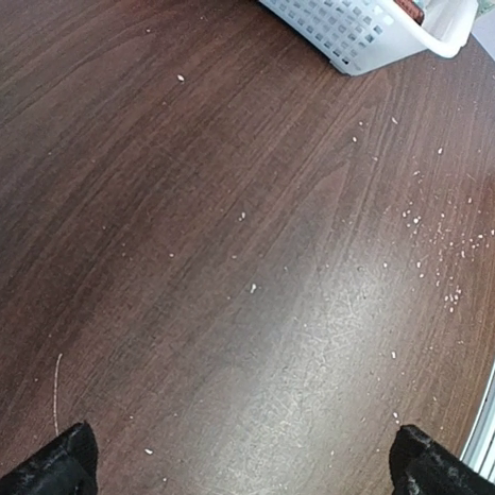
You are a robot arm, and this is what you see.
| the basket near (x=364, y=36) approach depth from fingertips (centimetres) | 22 |
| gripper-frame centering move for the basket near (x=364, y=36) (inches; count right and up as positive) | (4, 6) |
